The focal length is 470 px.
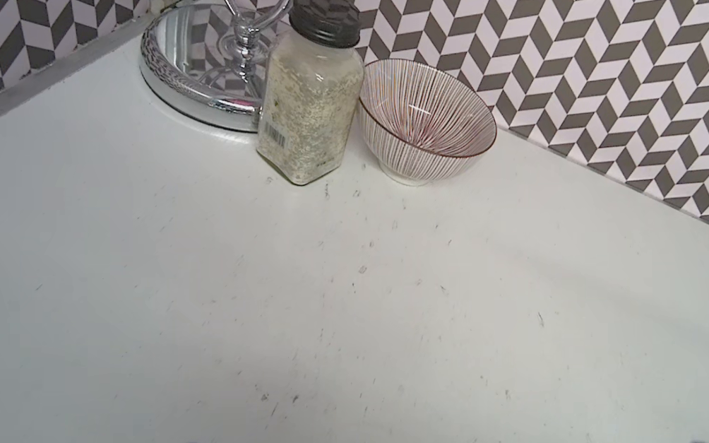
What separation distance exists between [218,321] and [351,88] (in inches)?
6.11

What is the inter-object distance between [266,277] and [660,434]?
0.270 metres

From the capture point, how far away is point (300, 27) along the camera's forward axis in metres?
0.283

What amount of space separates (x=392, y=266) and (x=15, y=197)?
0.219m

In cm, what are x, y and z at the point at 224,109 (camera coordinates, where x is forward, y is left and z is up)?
(36.8, 9.1, 7.7)

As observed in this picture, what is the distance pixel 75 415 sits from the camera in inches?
9.15

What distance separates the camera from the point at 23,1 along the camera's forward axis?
40.1cm

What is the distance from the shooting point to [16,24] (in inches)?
15.94

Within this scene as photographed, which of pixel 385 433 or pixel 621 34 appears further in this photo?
pixel 621 34

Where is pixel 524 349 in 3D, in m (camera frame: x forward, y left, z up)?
(0.308, -0.116, -0.080)

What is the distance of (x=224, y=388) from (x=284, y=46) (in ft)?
0.600

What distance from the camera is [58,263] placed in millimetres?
277

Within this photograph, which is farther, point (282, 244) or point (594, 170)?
point (594, 170)

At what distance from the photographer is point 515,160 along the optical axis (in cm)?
45.6

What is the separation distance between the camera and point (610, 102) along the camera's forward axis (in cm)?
45.6

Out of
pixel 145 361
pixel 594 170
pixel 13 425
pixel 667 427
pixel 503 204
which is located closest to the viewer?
pixel 13 425

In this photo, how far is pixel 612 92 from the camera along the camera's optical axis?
44.8cm

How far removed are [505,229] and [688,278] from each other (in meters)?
0.192

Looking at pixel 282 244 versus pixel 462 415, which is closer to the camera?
pixel 462 415

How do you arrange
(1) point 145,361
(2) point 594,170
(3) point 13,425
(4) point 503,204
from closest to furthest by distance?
(3) point 13,425, (1) point 145,361, (4) point 503,204, (2) point 594,170

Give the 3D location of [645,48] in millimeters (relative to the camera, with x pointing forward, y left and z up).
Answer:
(415, -286, 159)

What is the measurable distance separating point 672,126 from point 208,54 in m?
0.455

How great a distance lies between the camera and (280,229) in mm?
325
